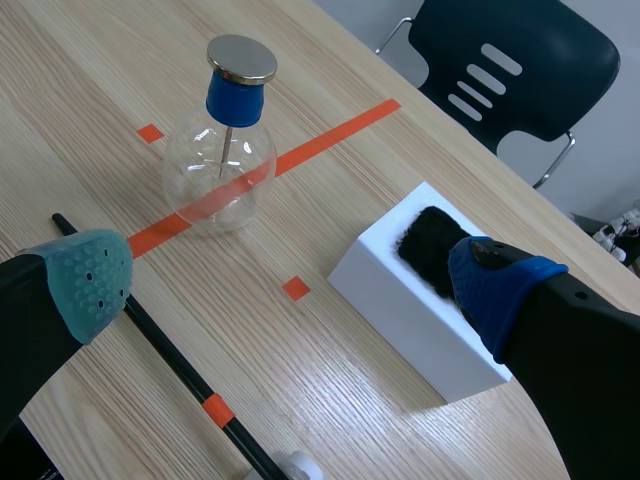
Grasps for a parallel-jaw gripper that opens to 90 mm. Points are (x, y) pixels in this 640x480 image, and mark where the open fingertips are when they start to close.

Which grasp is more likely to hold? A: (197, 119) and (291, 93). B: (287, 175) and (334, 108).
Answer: A

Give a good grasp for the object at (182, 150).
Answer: [[185, 94], [282, 117]]

